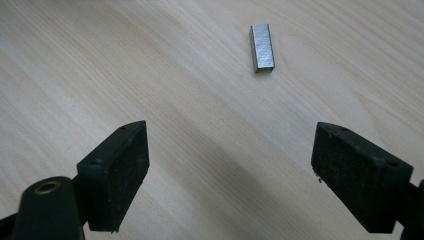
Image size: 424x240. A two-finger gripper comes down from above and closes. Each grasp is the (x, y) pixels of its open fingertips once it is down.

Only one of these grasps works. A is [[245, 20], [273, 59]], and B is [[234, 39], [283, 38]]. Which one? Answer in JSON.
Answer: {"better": "B", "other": "finger_hits_object"}

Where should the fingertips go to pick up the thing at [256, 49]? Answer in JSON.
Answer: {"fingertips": [[237, 53], [284, 50]]}

